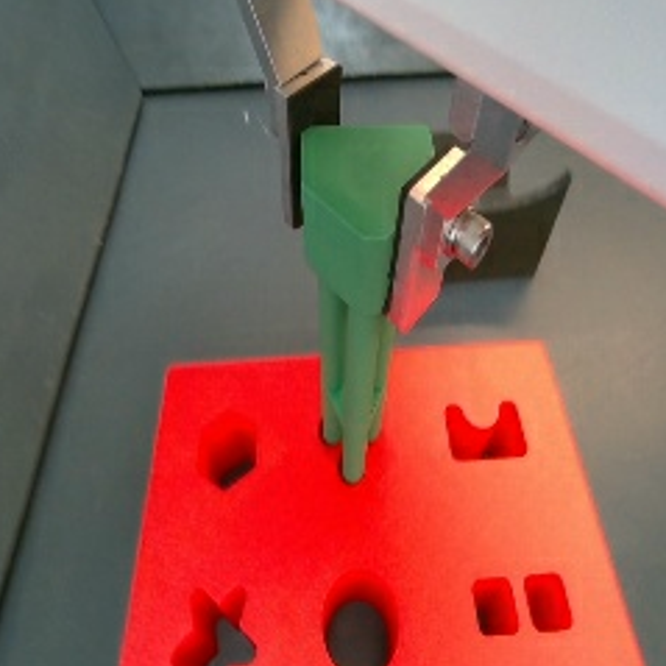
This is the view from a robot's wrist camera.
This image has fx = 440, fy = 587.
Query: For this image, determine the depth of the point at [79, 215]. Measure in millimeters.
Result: approximately 365mm
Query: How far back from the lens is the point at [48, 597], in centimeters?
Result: approximately 24.7cm
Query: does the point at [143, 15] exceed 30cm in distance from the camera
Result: yes
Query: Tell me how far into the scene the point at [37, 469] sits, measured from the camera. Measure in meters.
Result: approximately 0.283m
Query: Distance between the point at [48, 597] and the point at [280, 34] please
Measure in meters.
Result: approximately 0.264m
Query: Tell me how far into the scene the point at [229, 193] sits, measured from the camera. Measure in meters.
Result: approximately 0.408m
